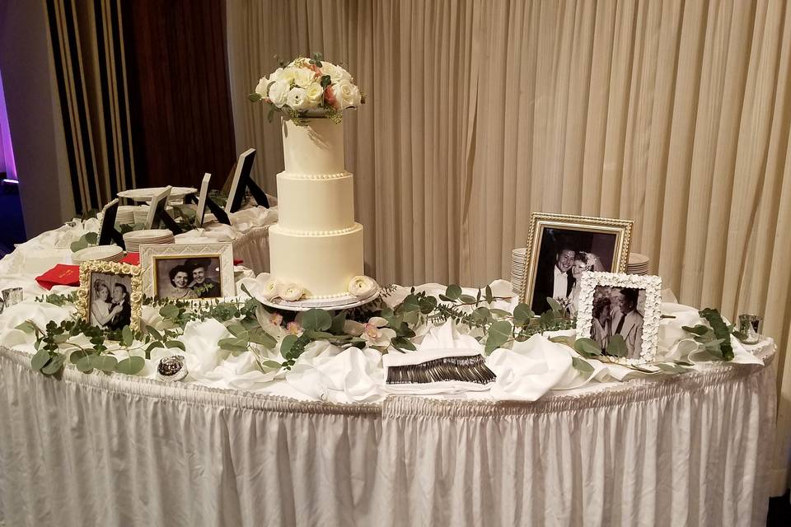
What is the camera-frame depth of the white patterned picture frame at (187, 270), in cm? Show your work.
Edges: (141, 273), (233, 270)
Real span across the view ≈ 29.7 cm
Span in the image = √((233 - 141)² + (273 - 270)²) = 92 px
Focal length ≈ 630 px
Distance = focal length × real span / span in the image = 630 × 29.7 / 92 = 203.4 cm
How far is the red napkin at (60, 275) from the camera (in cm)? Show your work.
Edges: (35, 279), (79, 273)
Real span across the view ≈ 16.1 cm
Span in the image = √((79 - 35)² + (279 - 273)²) = 44 px
Distance = focal length × real span / span in the image = 630 × 16.1 / 44 = 230.5 cm
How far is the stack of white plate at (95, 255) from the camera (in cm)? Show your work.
Edges: (71, 256), (124, 252)
Real span across the view ≈ 19.9 cm
Span in the image = √((124 - 71)² + (256 - 252)²) = 53 px
Distance = focal length × real span / span in the image = 630 × 19.9 / 53 = 236.5 cm
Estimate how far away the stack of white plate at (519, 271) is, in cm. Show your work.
Edges: (522, 247), (517, 294)
Real span across the view ≈ 15.5 cm
Span in the image = √((522 - 517)² + (294 - 247)²) = 47 px
Distance = focal length × real span / span in the image = 630 × 15.5 / 47 = 207.8 cm
